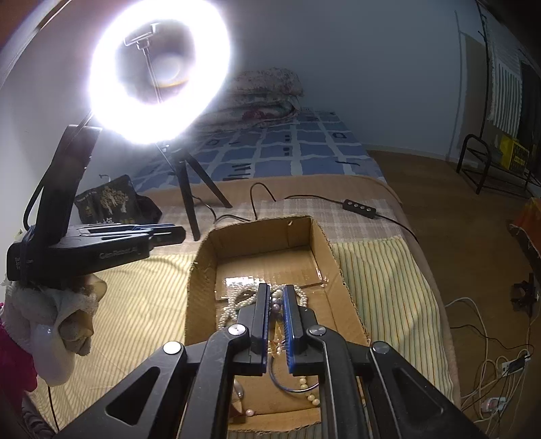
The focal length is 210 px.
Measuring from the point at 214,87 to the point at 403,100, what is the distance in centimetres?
162.1

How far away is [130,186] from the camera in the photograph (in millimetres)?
355

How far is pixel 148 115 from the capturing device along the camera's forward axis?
265 millimetres

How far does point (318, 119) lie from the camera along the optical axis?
107.4 cm

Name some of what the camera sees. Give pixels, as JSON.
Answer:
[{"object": "thin bangle", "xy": [291, 382]}]

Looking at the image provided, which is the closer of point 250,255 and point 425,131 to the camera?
point 250,255

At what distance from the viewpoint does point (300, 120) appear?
1.067m

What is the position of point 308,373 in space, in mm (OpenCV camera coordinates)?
(13, 49, 61)

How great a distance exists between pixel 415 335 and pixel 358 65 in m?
1.611

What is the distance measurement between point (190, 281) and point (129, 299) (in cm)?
17.2

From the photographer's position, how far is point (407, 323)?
21.5 centimetres

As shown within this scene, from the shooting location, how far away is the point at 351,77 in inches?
42.90

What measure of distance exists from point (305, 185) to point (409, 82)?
150.2 cm

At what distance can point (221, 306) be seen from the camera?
0.274m

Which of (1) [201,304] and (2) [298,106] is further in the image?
(2) [298,106]

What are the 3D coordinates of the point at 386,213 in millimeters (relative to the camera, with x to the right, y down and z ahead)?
(234, -43, 380)

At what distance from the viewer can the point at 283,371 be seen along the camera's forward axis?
0.200 m

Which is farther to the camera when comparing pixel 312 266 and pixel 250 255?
pixel 250 255
